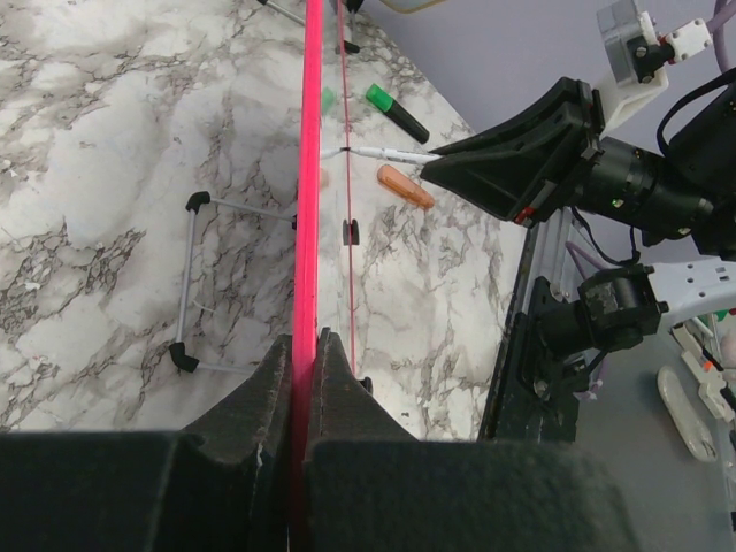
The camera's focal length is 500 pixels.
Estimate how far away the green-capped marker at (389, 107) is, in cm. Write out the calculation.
Actual size: about 10.6 cm
Edges: (369, 89), (427, 140)
Apparent size = sqrt((427 - 369)^2 + (140 - 89)^2) = 77 px
Distance from the camera = focal length * actual size / apparent size = 500 * 10.6 / 77 = 68.8 cm
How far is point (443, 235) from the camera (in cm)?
62.6
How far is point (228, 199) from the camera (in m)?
0.450
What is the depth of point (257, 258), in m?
0.442
